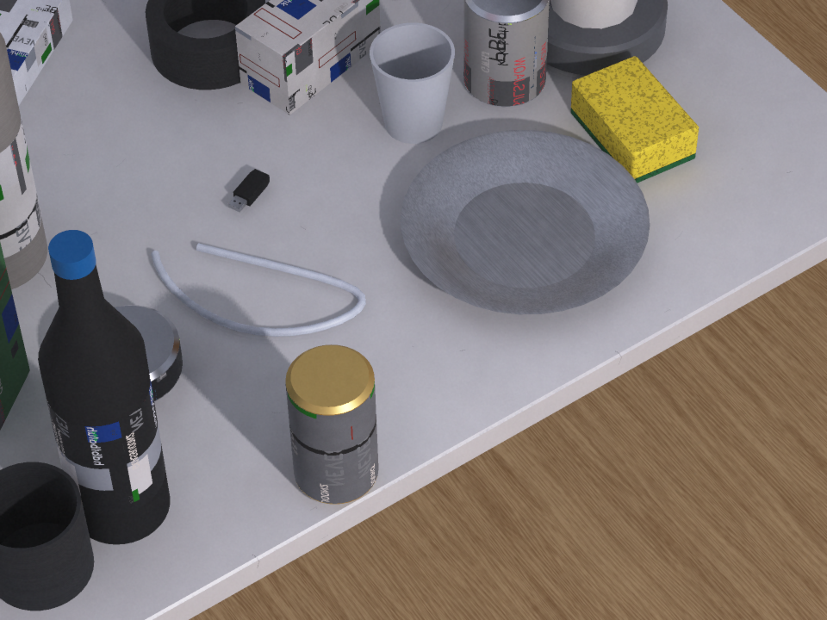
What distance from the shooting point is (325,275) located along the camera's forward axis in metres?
1.898

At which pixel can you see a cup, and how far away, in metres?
[413, 79], 1.932 metres

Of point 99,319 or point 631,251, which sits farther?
point 631,251

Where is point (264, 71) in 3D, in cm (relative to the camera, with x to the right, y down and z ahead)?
(-13.1, -21.1, 201.1)

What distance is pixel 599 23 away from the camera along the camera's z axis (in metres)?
2.039

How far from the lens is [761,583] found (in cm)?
281.4

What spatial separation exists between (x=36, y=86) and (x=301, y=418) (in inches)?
21.06

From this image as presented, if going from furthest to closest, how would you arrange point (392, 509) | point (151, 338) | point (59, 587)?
point (392, 509), point (151, 338), point (59, 587)

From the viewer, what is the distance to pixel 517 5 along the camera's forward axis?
195.5 centimetres

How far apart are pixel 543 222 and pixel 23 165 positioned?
0.439 m

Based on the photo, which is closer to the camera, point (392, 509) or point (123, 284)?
point (123, 284)

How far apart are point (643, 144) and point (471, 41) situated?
178 millimetres

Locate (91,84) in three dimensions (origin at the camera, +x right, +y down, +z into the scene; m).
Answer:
(-0.291, -0.203, 2.056)

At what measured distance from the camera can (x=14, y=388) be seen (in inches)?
71.59

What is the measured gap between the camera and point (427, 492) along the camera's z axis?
9.546 ft

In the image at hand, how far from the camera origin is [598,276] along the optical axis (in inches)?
74.20

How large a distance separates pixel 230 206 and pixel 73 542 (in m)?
0.397

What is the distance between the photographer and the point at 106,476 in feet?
5.474
